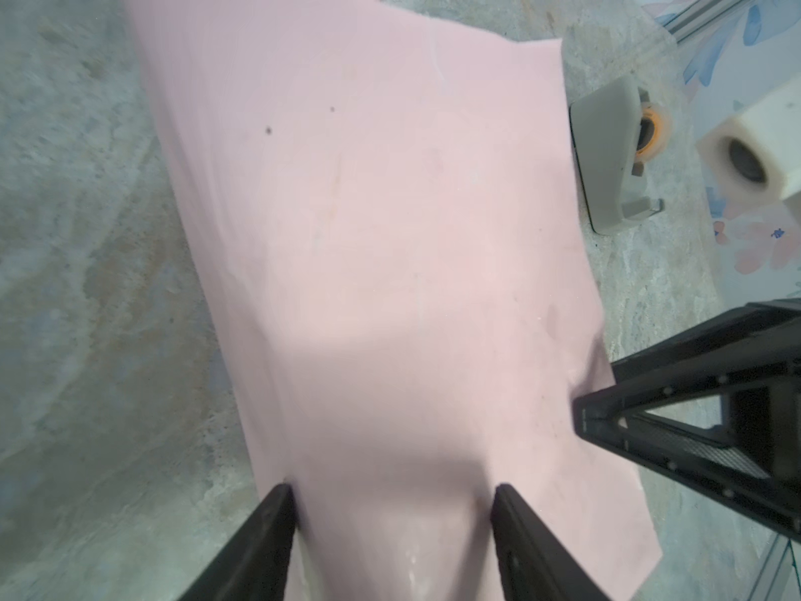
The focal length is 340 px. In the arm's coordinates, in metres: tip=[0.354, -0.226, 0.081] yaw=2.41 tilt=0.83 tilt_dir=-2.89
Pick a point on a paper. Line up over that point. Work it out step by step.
Paper: at (363, 130)
Spot straight below the gripper: (314, 455)
Offset right in the picture ~ -0.021 m, ignoring height (the point only appears right of the landing spot because of the viewpoint)
Offset up in the picture ~ 0.088 m
Picture right, in the arm's axes = (cos(yaw), sin(yaw)) = (cos(2.41), sin(2.41)) = (-0.744, 0.668)
Picture up, in the arm's axes = (-sin(yaw), cos(yaw)) = (-0.668, -0.744)
Move = offset right * picture right + offset up * picture up = -0.021 * (-0.744, 0.668) + 0.088 * (-0.668, -0.744) = (-0.043, -0.080) m
New position = tip + move = (0.354, -0.226) + (-0.043, -0.080) = (0.311, -0.306) m
Length of the move = sqrt((-0.043)**2 + (-0.080)**2) = 0.091 m
Lined up to begin with (within 0.02 m)? 0.091 >= 0.02, so no
